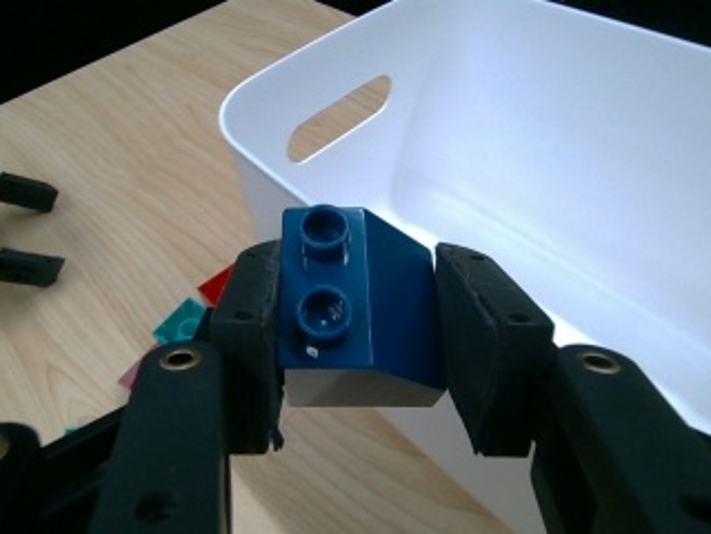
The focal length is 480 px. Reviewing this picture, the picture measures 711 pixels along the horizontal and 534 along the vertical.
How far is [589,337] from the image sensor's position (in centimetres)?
29.5

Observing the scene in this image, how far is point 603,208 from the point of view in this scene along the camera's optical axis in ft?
0.95

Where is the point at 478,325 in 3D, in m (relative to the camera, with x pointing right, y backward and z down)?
(0.020, -0.082, 0.010)

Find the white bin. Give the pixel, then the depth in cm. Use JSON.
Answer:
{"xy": [629, 167], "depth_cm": 26.7}

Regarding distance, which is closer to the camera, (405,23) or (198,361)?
(198,361)

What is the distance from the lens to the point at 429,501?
242 mm

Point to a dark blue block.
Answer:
(356, 305)

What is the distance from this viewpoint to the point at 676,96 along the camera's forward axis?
0.770ft

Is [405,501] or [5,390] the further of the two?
[5,390]

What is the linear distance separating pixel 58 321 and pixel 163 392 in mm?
301

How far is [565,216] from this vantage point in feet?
1.02

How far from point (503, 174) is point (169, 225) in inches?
9.57

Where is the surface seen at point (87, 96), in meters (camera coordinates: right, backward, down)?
(-0.273, -0.471, -0.174)

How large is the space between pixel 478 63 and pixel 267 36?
33.3cm

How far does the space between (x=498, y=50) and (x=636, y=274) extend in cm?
15.4

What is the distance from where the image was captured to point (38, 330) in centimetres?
30.3

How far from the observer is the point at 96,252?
345 millimetres

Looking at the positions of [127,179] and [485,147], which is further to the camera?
[127,179]

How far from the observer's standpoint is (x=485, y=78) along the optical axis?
0.29 meters
